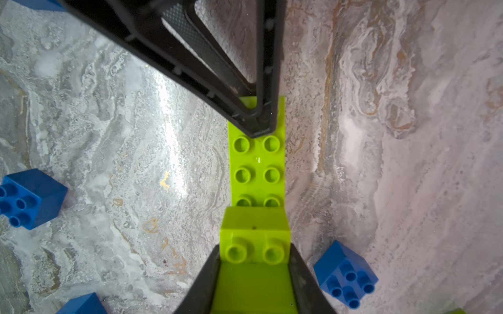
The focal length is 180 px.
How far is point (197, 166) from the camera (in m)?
0.144
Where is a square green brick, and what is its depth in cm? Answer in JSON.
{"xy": [255, 236], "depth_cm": 7.8}
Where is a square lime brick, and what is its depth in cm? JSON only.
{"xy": [254, 288], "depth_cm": 7.0}
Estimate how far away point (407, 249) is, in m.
0.147
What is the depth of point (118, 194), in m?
0.152
